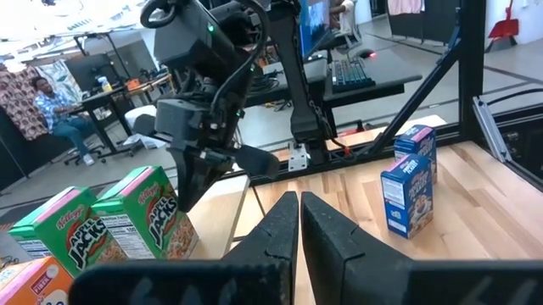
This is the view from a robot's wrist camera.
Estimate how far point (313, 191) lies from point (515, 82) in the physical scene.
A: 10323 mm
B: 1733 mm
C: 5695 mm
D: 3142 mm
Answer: D
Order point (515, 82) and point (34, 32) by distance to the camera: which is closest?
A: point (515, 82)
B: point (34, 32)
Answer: A
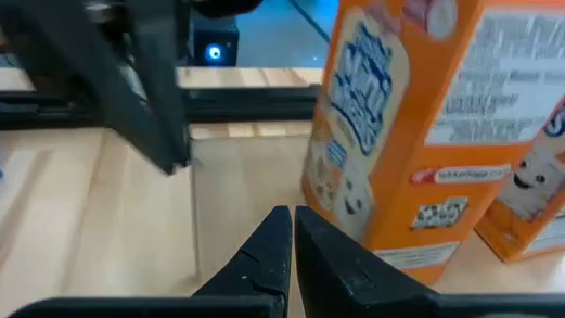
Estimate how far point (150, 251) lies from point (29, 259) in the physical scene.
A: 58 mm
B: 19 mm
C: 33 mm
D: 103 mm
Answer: D
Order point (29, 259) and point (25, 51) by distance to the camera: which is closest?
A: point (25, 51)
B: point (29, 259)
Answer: A
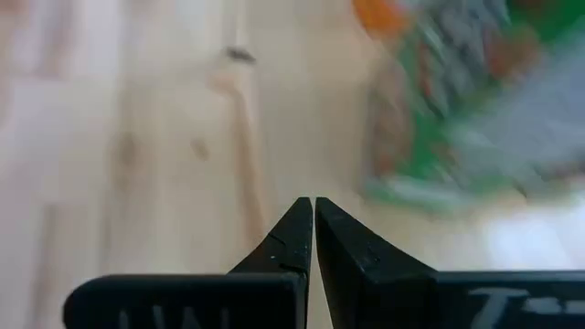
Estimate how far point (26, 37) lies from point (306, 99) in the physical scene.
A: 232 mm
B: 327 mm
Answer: B
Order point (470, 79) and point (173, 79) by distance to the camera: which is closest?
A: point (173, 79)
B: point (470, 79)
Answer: B
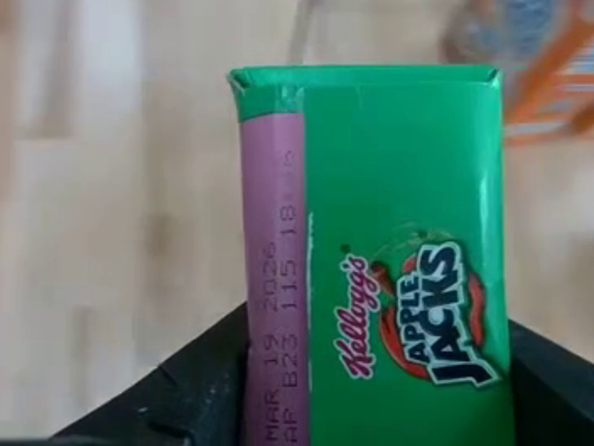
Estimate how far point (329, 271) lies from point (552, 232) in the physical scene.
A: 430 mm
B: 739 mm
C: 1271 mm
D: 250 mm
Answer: D
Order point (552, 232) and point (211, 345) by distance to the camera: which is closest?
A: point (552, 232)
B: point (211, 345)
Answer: B
